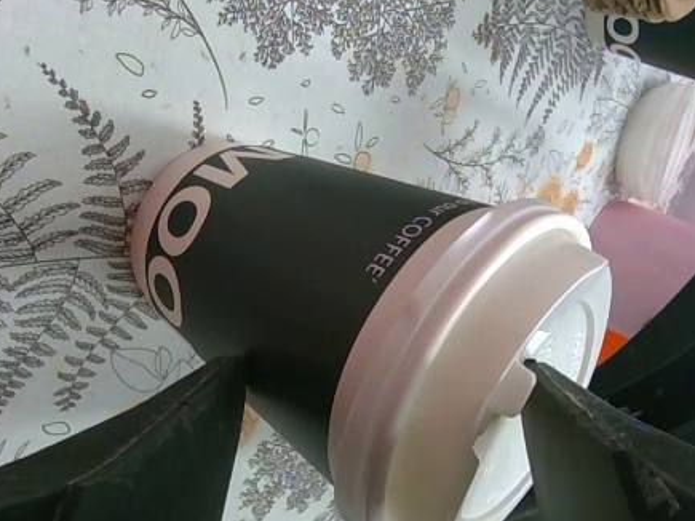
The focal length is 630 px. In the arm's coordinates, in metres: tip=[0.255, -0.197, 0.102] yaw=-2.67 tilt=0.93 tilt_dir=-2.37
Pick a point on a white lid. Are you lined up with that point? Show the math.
White lid: at (505, 288)
Spot straight below the gripper: (379, 374)
Offset right in the picture: about 0.006 m
Offset up in the picture: about 0.033 m
Picture right, in the arm's axes = (cos(yaw), sin(yaw)) = (cos(-2.67), sin(-2.67)) = (-0.891, -0.454)
Picture up, in the arm's axes = (-sin(yaw), cos(yaw)) = (0.454, -0.891)
Move = offset right * picture right + offset up * picture up = 0.006 * (-0.891, -0.454) + 0.033 * (0.454, -0.891) = (0.010, -0.032) m
Target = tip + move = (0.255, -0.197) + (0.010, -0.032) = (0.265, -0.229) m
Distance to move = sqrt(0.010^2 + (-0.032)^2) = 0.034 m
Lined up (within 0.02 m)? 0.034 >= 0.02, so no
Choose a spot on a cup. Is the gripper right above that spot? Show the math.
Cup: at (385, 307)
Spot straight below the gripper: (379, 374)
Offset right in the picture: about -0.009 m
Offset up in the picture: about 0.030 m
Picture right, in the arm's axes = (cos(yaw), sin(yaw)) = (cos(-2.67), sin(-2.67)) = (-0.891, -0.454)
Picture up, in the arm's axes = (-sin(yaw), cos(yaw)) = (0.454, -0.891)
Move = offset right * picture right + offset up * picture up = -0.009 * (-0.891, -0.454) + 0.030 * (0.454, -0.891) = (0.022, -0.023) m
Target = tip + move = (0.255, -0.197) + (0.022, -0.023) = (0.277, -0.220) m
Distance to move = sqrt(0.022^2 + (-0.023)^2) = 0.032 m
Lined up (within 0.02 m)? 0.032 >= 0.02, so no
